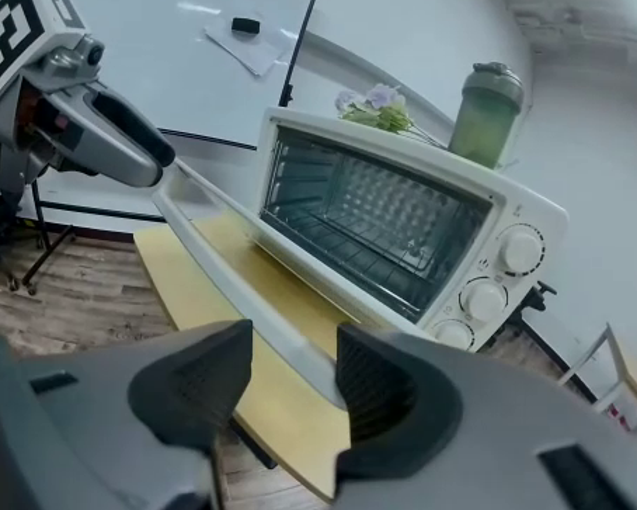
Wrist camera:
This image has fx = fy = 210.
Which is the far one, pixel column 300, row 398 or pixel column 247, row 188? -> Pixel column 247, row 188.
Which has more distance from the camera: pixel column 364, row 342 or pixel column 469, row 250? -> Pixel column 469, row 250.
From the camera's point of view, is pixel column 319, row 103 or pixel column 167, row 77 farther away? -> Pixel column 319, row 103.
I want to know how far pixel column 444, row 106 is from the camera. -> 130.4 centimeters.
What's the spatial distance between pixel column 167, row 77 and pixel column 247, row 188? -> 79.6 centimeters.
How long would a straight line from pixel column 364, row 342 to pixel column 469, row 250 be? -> 18.6 centimeters.
